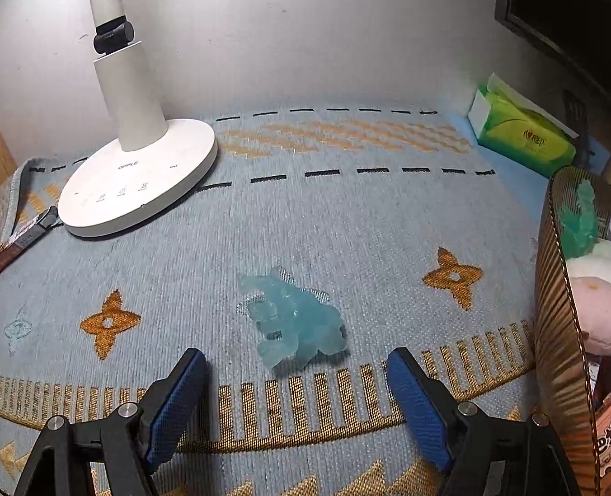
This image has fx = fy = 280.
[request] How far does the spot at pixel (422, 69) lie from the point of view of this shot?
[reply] 27.7 centimetres.
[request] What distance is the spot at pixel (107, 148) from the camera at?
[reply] 22.0 centimetres.
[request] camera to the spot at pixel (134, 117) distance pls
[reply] 19.4 centimetres.
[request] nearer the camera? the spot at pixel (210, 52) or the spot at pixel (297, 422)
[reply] The spot at pixel (297, 422).
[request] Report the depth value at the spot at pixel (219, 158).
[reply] 21.7 centimetres.
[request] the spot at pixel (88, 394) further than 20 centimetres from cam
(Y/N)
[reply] N.
